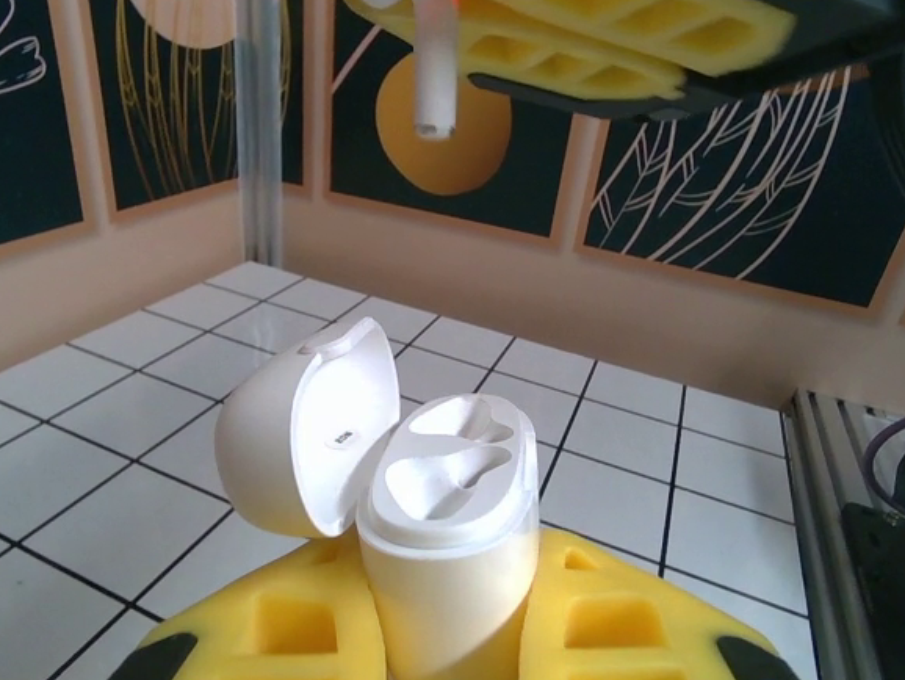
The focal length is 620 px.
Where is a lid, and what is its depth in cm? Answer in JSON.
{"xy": [302, 430], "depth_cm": 7.5}
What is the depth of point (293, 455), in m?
0.069
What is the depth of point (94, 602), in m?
0.375
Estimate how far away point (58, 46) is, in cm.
56.3
